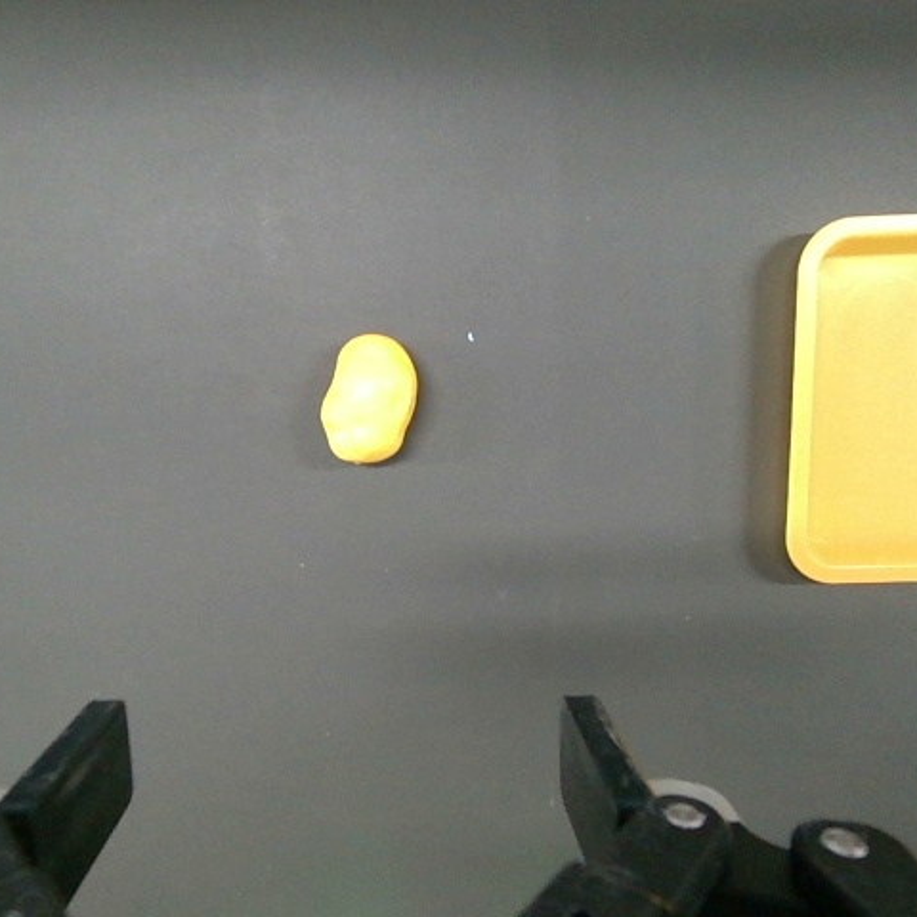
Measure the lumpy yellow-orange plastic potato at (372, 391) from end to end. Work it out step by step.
Physical span ~ 9.2 cm
Endpoints: (350, 460), (390, 339)
Apparent span = sqrt((390 - 350)**2 + (460 - 339)**2) = 127 px
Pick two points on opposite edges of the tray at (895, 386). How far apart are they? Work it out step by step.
Physical span ~ 26.0 cm
Endpoints: (893, 216), (893, 579)
Apparent span = 579 - 216 = 363 px
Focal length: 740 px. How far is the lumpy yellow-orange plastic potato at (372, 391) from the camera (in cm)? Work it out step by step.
Depth = focal length * physical span / apparent span = 740 * 9.2 / 127 = 53.6 cm
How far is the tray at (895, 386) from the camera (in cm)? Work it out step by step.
Depth = focal length * physical span / apparent span = 740 * 26.0 / 363 = 53.0 cm
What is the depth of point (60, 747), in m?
0.129
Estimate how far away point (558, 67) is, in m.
0.530
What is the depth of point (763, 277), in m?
0.544
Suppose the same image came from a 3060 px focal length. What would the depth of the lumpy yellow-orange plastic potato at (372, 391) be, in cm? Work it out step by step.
Depth = focal length * physical span / apparent span = 3060 * 9.2 / 127 = 221.7 cm
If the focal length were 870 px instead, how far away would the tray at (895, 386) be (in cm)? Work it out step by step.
Depth = focal length * physical span / apparent span = 870 * 26.0 / 363 = 62.3 cm
